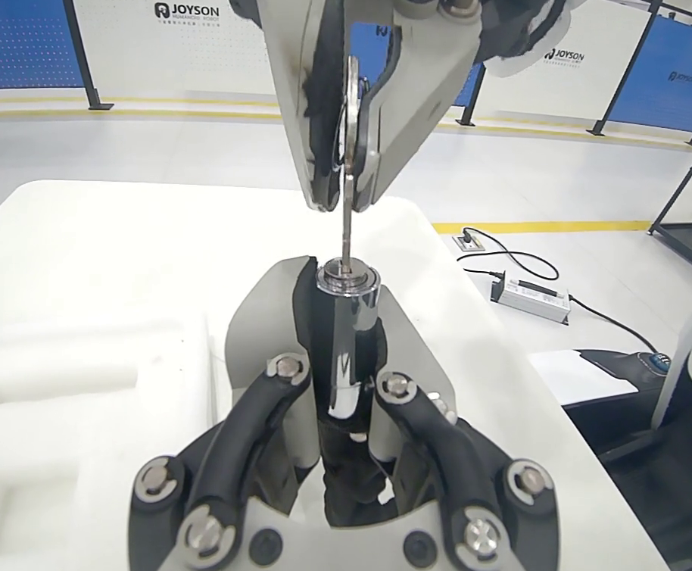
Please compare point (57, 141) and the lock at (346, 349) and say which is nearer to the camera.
lock at (346, 349)
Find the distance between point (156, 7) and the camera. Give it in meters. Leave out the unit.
2.272
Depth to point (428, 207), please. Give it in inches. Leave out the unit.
77.7
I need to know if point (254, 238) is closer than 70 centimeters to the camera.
yes
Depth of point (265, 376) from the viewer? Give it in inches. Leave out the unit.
3.3
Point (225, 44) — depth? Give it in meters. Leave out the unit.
2.502
